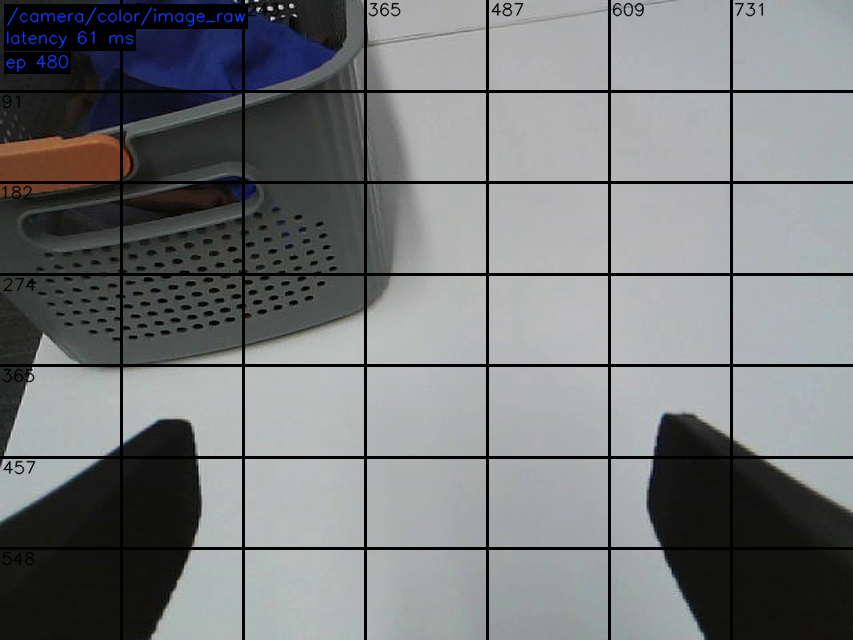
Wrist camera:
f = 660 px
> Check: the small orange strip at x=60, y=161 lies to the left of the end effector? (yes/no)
yes
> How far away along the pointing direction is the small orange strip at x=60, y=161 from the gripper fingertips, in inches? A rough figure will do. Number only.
8
